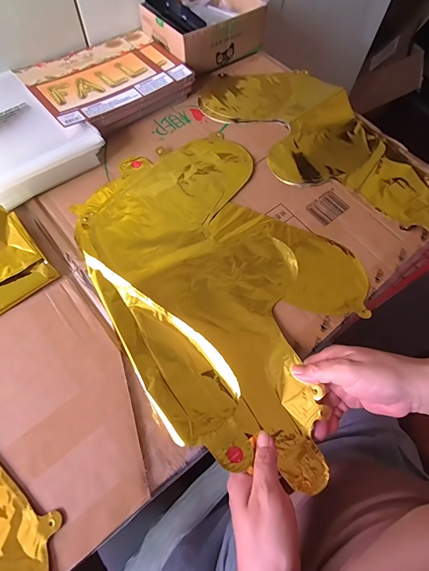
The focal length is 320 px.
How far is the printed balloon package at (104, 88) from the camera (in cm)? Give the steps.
Endpoints: (47, 110), (184, 64)
Real size: about 23.3 cm
Size in pixels = sqrt((184 - 47)^2 + (110 - 64)^2) = 145 px
Depth = focal length * real size / size in pixels = 320 * 23.3 / 145 = 51.4 cm
